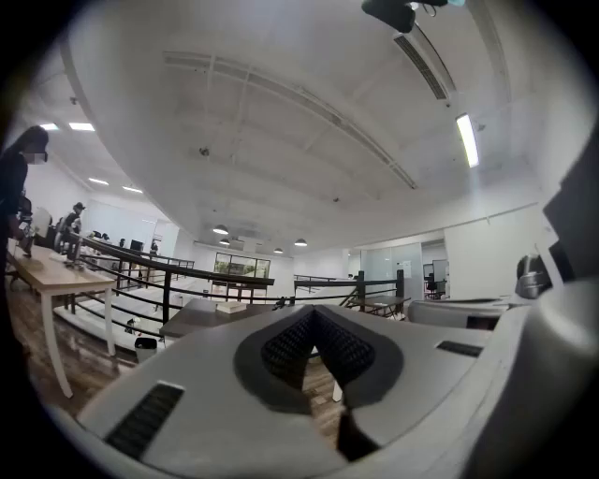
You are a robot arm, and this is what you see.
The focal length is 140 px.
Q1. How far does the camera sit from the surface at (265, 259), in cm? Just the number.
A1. 677.1

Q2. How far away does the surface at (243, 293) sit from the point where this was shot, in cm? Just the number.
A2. 623.4

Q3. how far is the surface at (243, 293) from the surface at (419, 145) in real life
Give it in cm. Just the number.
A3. 814.9

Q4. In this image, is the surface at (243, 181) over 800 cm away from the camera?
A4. no

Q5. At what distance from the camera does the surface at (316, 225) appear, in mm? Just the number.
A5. 6566

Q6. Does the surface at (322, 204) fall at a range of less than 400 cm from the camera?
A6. no

